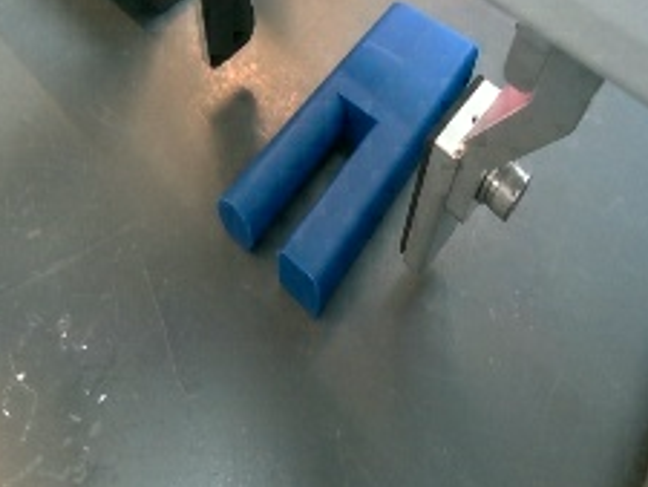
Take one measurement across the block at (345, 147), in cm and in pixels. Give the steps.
Actual size ≈ 3.8 cm
Opposite edges: (296, 115), (402, 184)
Size in the image = √((402 - 296)² + (184 - 115)²) = 126 px
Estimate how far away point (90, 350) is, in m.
0.13
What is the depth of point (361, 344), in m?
0.13
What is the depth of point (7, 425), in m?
0.12
